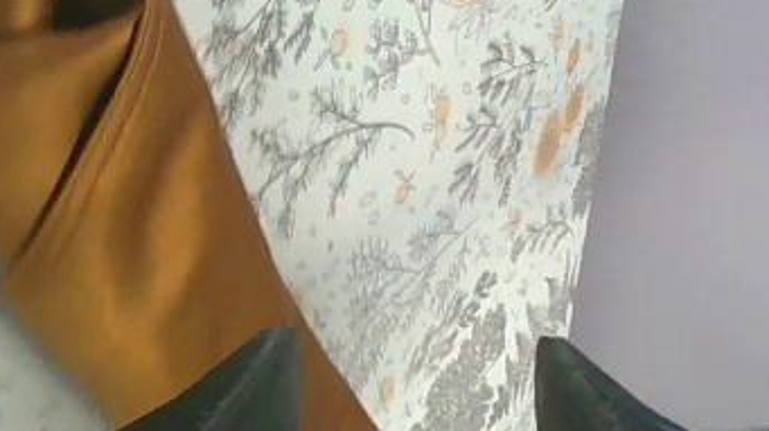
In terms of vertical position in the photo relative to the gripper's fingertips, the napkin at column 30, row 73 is further up.
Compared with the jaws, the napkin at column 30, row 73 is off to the left.
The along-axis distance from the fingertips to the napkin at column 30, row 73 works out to 1.7 inches.
